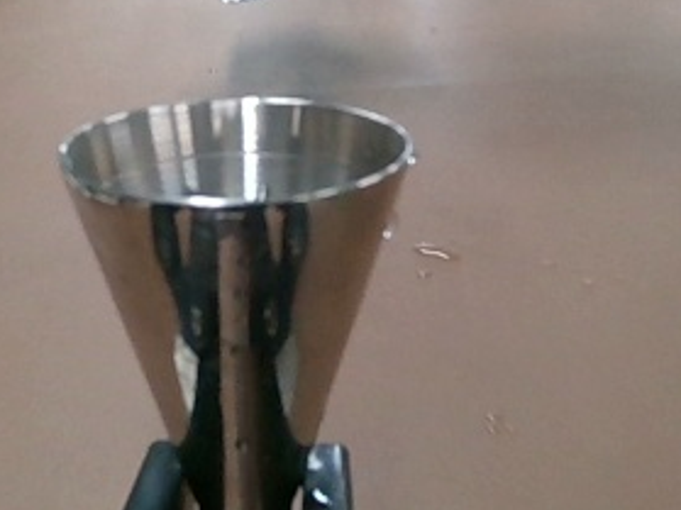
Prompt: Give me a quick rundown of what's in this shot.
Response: A shiny metal cone-shaped cup, like a bar jigger, is between two dark gripper fingers over a brown surface with a few wet spots.

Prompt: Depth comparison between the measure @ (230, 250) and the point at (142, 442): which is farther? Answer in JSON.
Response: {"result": "point at (142, 442)"}

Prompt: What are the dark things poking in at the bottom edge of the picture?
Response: the gripper's fingers

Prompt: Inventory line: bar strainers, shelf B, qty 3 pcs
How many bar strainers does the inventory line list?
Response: 3 pcs

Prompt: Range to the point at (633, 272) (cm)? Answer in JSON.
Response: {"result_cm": 53.1}

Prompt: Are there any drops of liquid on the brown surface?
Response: Yes, a few clear drops are on the surface.

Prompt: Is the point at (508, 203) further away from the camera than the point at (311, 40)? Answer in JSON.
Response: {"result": false}

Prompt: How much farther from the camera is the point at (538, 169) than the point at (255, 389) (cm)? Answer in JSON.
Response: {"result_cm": 51.1}

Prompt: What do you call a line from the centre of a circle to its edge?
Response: a radius

